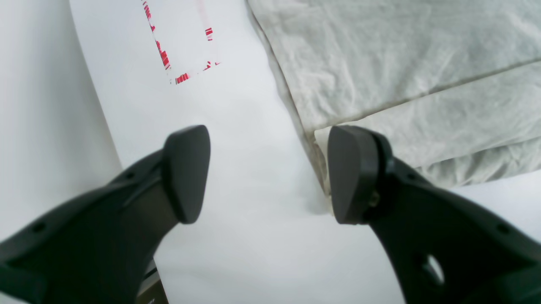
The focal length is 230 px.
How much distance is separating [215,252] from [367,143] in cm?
29.3

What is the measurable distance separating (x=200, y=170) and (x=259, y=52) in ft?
0.617

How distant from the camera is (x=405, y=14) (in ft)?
0.647

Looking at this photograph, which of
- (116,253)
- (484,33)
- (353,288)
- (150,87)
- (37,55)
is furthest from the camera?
(37,55)

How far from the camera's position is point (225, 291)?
1.037 ft

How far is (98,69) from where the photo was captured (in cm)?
35.4

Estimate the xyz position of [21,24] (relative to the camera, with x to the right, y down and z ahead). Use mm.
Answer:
(-480, -247, 421)

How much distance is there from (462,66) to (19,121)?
666mm

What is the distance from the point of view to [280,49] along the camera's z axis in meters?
0.241

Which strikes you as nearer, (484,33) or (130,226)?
(130,226)

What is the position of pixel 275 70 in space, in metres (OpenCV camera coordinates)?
(0.001, -0.090, 0.247)

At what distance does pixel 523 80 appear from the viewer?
0.556 feet

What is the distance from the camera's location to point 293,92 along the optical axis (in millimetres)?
242

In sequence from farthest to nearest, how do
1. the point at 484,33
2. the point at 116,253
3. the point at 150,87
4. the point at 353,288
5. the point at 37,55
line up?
the point at 37,55, the point at 150,87, the point at 353,288, the point at 484,33, the point at 116,253

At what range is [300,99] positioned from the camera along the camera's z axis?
240 mm

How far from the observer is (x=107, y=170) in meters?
0.513

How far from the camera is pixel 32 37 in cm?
43.2

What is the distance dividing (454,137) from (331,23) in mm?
149

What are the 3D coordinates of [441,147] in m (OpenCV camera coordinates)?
(0.138, -0.006, 0.189)

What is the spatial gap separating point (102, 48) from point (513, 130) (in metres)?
0.496

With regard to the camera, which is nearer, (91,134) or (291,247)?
(291,247)

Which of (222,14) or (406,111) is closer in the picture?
(406,111)

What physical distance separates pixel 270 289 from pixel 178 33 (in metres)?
0.342
